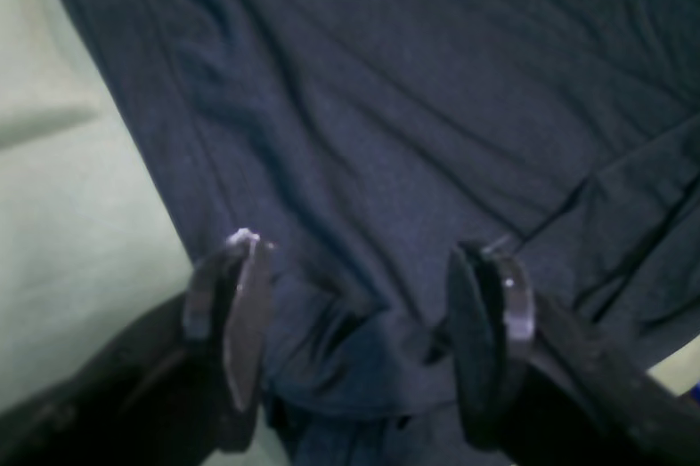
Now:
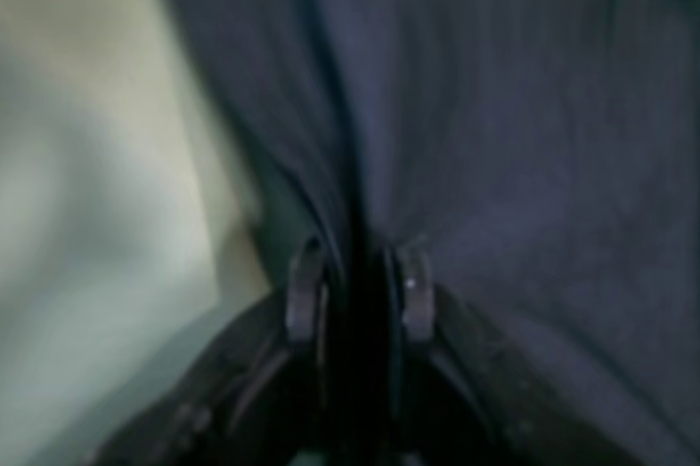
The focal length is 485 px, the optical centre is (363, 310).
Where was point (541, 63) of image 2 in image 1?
out of view
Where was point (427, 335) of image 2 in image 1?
on the gripper
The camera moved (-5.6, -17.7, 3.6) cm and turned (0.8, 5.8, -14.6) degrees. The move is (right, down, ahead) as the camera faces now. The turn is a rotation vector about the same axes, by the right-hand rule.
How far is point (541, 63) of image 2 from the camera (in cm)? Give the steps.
Match in image 1: out of view, so can't triangulate
Estimated depth: about 15.6 cm
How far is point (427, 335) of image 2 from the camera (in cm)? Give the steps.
Match in image 1: it moves with the camera, so can't triangulate
Estimated depth: about 8.6 cm
